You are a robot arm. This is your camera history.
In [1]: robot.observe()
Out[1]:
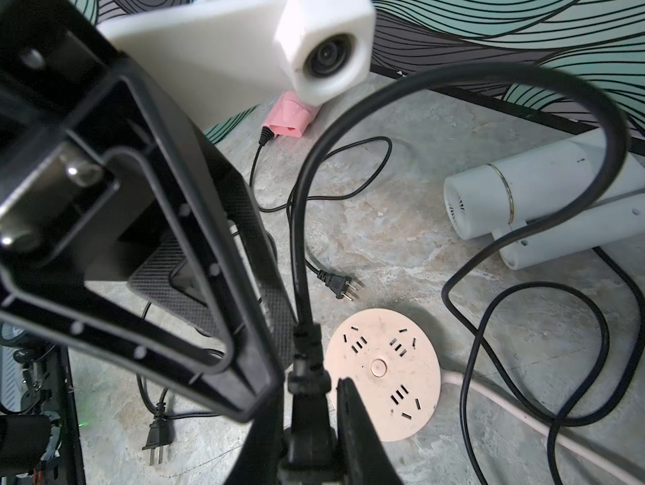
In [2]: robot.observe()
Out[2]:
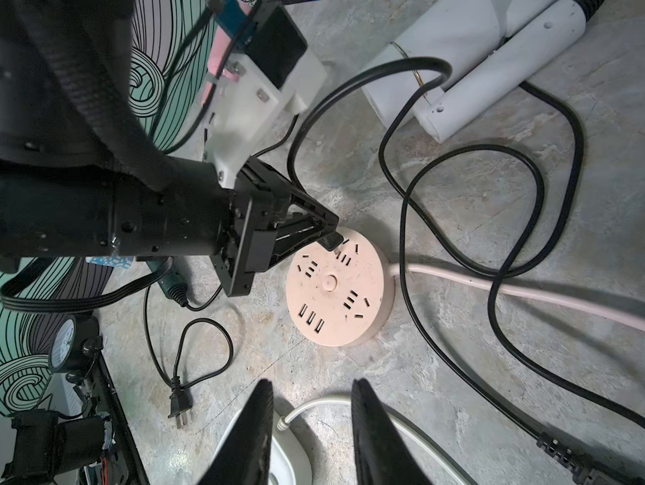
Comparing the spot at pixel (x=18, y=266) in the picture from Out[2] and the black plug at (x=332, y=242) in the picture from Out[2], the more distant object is the black plug at (x=332, y=242) in the picture from Out[2].
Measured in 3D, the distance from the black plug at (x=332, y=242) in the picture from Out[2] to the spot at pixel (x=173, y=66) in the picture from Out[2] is 23 inches.
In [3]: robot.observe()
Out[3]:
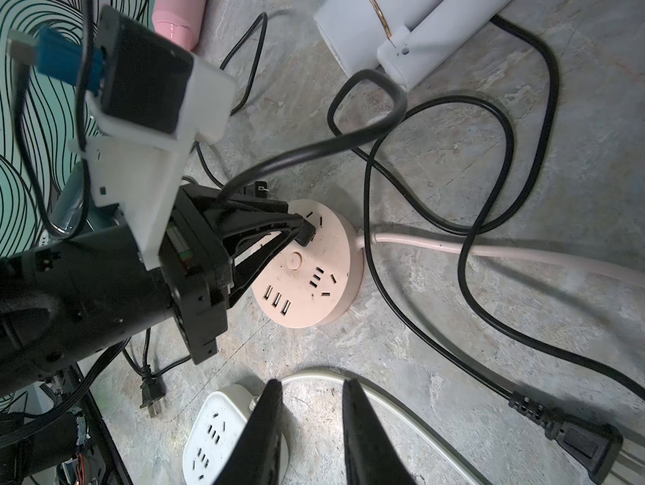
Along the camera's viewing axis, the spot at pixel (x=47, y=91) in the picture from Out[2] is 3 inches out.
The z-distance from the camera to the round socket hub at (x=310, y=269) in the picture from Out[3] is 9 inches.
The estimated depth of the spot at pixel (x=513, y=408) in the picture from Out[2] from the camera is 8 inches.
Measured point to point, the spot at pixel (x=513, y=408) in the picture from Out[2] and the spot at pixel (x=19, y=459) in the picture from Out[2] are 22 inches apart.
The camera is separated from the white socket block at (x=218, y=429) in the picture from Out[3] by 10 inches.
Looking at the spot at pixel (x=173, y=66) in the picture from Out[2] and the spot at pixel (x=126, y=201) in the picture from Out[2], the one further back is the spot at pixel (x=173, y=66) in the picture from Out[2].
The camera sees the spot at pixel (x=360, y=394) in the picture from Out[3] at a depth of 3 inches.
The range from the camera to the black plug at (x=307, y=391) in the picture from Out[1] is 3 inches.
